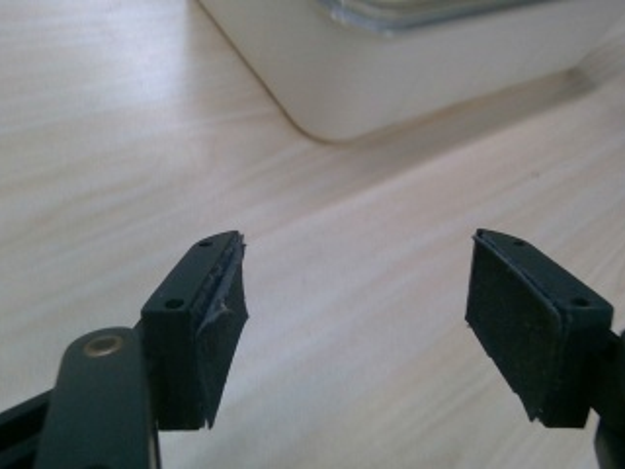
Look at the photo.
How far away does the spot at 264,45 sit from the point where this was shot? Roughly 230 millimeters from the viewpoint.
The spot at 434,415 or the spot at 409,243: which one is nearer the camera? That's the spot at 434,415.
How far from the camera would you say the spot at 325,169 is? Roughly 232 millimeters from the viewpoint.
